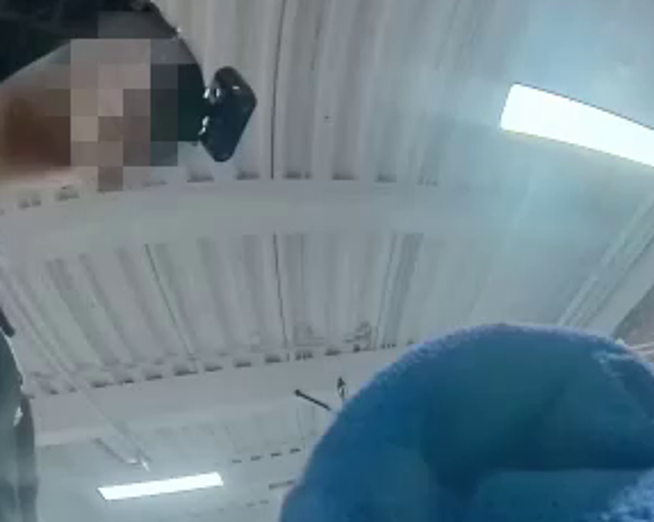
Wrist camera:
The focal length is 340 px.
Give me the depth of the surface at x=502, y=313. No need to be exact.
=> 304 centimetres from the camera.
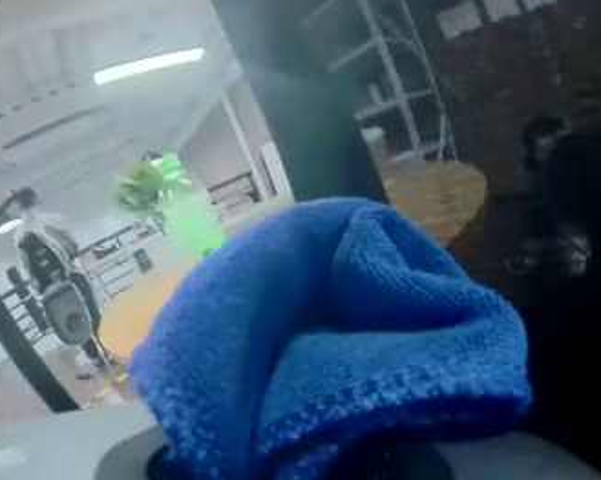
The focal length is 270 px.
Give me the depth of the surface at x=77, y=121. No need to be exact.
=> 322 centimetres from the camera.
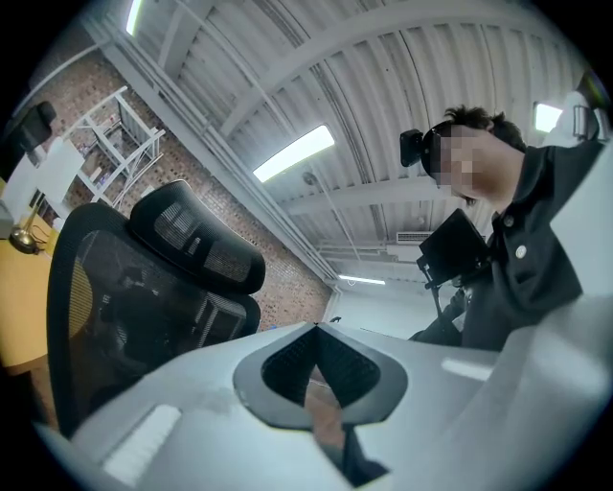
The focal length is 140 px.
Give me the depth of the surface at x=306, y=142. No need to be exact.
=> 115 centimetres from the camera.
